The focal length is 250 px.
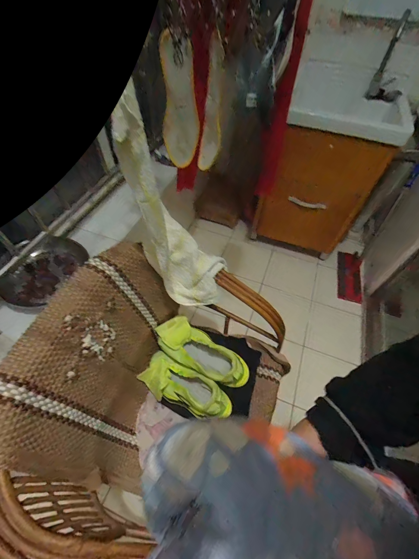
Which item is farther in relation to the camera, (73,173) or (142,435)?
(73,173)

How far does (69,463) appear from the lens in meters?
0.497

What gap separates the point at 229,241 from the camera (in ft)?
6.524

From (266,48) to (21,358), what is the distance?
0.668 meters

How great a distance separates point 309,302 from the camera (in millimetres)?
1638

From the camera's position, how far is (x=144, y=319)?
723 mm

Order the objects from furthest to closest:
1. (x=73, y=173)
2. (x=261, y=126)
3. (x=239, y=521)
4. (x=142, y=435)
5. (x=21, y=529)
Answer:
(x=261, y=126) > (x=73, y=173) > (x=142, y=435) > (x=21, y=529) > (x=239, y=521)

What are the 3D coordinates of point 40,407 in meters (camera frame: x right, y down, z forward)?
(-0.304, 0.229, 0.455)

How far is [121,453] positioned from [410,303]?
162.0 centimetres

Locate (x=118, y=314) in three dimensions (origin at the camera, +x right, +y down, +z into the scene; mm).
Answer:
(-223, 86, 622)

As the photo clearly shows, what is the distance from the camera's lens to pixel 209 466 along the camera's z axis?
0.183 m

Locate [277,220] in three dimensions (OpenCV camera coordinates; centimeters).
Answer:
(49.4, -42.9, 183.4)

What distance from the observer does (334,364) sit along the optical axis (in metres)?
1.322

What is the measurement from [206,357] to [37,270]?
0.662 meters

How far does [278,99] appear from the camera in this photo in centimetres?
93.2

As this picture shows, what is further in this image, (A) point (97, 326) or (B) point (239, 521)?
(A) point (97, 326)

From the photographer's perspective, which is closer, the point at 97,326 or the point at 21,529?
the point at 21,529

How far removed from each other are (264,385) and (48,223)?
3.044 ft

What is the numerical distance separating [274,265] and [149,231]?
152.2 centimetres

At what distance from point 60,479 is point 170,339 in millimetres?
374

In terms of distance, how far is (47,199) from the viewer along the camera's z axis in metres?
0.889

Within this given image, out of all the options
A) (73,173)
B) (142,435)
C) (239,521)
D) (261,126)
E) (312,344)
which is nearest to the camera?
(239,521)

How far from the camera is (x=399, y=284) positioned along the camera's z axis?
1390 millimetres
